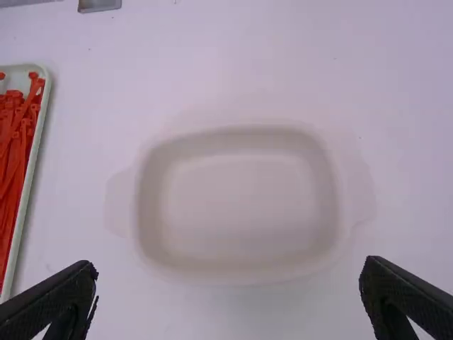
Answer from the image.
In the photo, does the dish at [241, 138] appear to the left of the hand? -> nope
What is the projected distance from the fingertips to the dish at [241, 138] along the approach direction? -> 19.7 centimeters
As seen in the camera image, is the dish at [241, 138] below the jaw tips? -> nope
